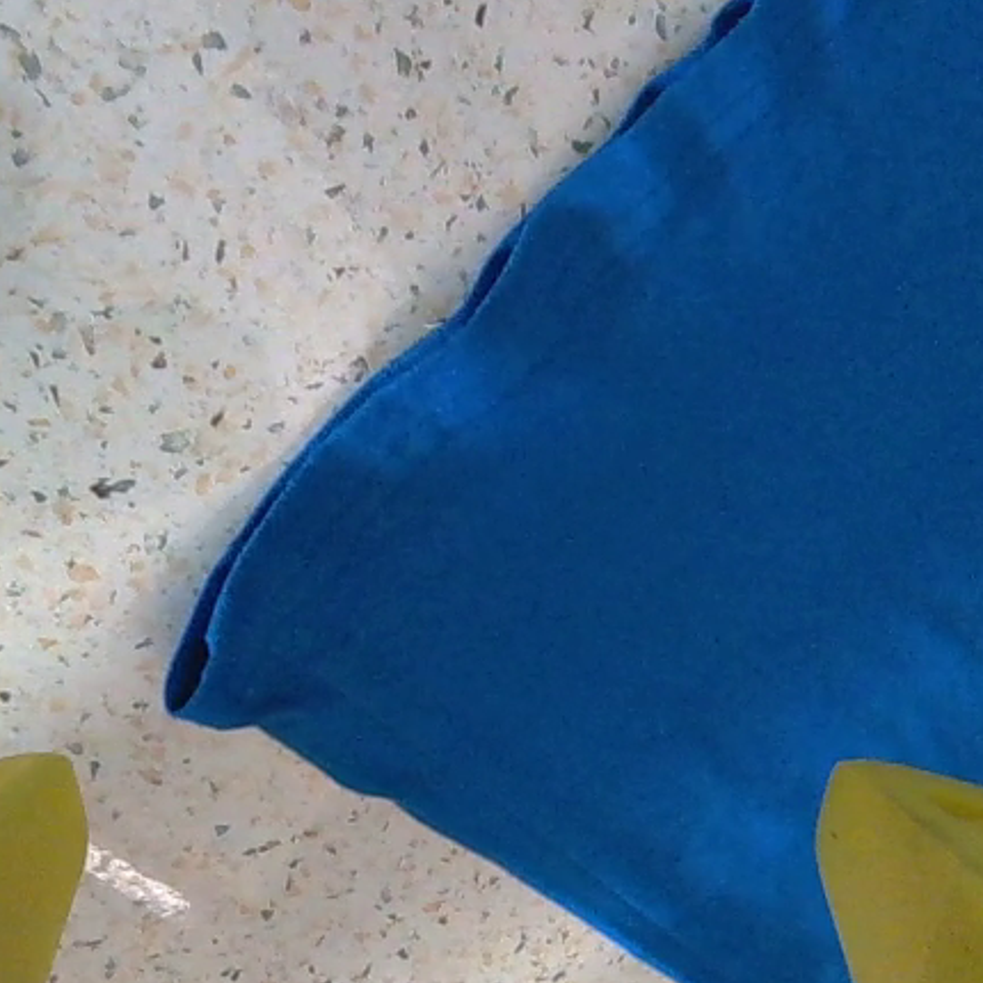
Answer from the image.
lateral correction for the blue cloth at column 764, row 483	right
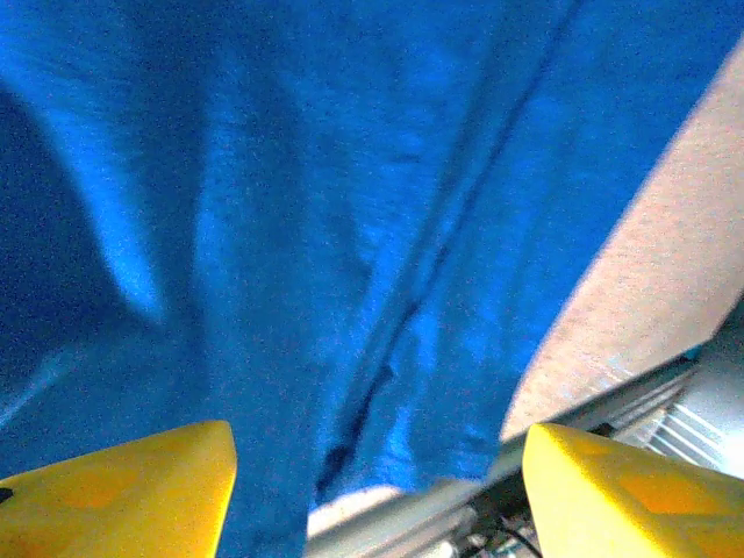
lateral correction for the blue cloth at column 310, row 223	left
